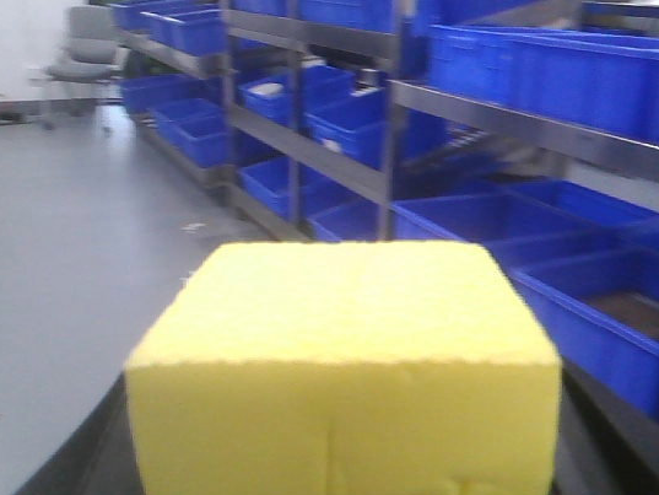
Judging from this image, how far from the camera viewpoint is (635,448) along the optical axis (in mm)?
80

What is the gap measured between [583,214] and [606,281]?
1.584ft

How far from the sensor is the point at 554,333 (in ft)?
3.909

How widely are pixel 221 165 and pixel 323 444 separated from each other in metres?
2.890

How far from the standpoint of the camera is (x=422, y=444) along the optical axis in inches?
3.09

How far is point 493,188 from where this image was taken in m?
1.837

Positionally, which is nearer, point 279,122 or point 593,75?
point 593,75

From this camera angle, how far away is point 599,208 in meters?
1.798

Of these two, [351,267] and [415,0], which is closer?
[351,267]

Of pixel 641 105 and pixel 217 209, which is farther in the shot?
pixel 217 209

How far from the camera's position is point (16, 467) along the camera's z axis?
1465mm

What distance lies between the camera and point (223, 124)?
320.4 centimetres

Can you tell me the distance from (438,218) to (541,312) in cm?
54.9

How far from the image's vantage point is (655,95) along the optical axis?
110.5cm

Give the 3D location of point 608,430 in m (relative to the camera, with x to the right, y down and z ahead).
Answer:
(0.040, 0.026, 0.087)

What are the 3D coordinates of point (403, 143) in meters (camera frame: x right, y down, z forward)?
(0.203, -0.288, 1.660)

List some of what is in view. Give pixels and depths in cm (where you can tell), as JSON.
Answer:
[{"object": "yellow foam block", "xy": [342, 392], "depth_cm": 7.5}, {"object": "grey chair", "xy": [82, 53]}]
